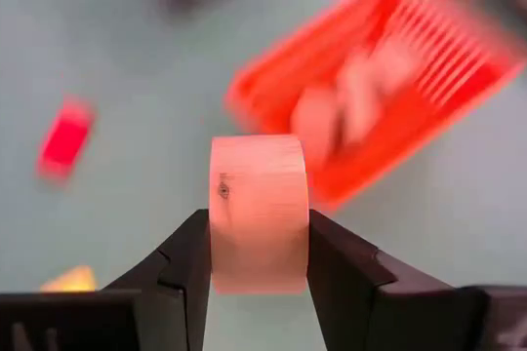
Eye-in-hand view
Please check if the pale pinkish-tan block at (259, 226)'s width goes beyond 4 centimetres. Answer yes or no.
No.
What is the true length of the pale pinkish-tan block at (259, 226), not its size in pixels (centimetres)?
About 5.2 centimetres.
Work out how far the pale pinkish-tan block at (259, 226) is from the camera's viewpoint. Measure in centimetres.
About 9.5 centimetres.
